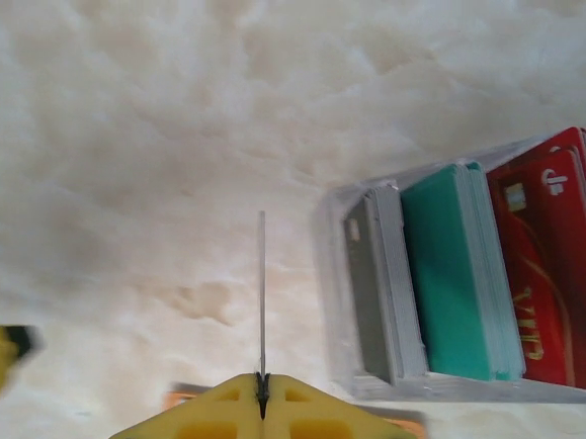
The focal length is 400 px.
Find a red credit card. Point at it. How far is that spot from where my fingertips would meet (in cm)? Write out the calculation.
Where the fingertips would meet: pixel (265, 397), depth ≈ 9.3 cm
Red credit card: pixel (537, 192), depth ≈ 15.4 cm
Forward = object depth − fingertip depth = 15.4 − 9.3 = 6.1 cm
Right of the fingertips ≈ 10.7 cm
Down from the fingertips ≈ -5.7 cm
Distance = √(forward² + right² + down²) = √(6.1² + 10.7² + (-5.7)²) = 13.6 cm
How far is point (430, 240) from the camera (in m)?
0.180
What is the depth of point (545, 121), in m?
0.212
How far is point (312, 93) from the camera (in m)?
0.259
